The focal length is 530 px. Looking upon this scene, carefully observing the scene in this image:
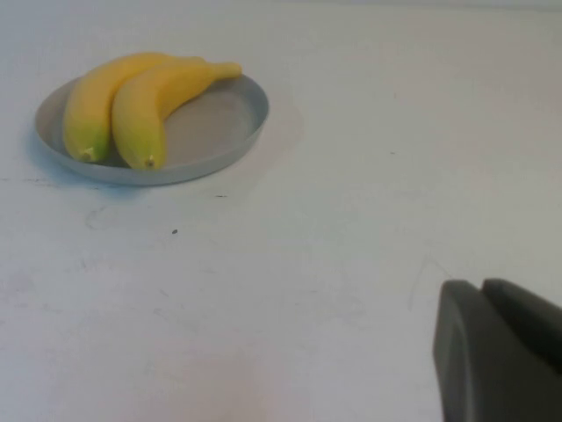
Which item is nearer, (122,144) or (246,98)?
(122,144)

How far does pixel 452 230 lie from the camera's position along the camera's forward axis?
1.158ft

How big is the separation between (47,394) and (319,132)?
28.7cm

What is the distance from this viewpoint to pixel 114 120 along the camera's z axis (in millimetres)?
385

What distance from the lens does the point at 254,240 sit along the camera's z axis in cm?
34.8

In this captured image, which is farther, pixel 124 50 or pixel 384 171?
pixel 124 50

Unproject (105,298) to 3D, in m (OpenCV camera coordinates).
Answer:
(-0.101, 0.044, 0.312)

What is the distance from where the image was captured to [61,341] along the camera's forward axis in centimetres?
28.9

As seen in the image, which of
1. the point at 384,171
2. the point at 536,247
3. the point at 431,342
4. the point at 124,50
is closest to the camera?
the point at 431,342

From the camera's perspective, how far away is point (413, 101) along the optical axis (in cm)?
48.9

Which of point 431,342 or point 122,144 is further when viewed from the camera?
point 122,144

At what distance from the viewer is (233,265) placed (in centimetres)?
33.1

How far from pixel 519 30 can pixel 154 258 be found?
1.674 ft

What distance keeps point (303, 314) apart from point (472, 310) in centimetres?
20.6

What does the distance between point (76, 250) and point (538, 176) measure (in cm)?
33.0

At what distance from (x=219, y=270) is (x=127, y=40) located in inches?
15.16

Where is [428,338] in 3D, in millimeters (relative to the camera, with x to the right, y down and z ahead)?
(80, 62, 288)

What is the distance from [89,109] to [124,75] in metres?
0.06

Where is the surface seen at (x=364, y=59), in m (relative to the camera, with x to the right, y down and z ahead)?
(0.089, -0.171, 0.560)

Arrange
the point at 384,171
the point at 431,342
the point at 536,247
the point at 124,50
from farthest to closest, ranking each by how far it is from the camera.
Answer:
the point at 124,50 > the point at 384,171 > the point at 536,247 > the point at 431,342

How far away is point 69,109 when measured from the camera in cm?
39.6

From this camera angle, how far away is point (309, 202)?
1.238 ft

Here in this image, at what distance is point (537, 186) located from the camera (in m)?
0.39
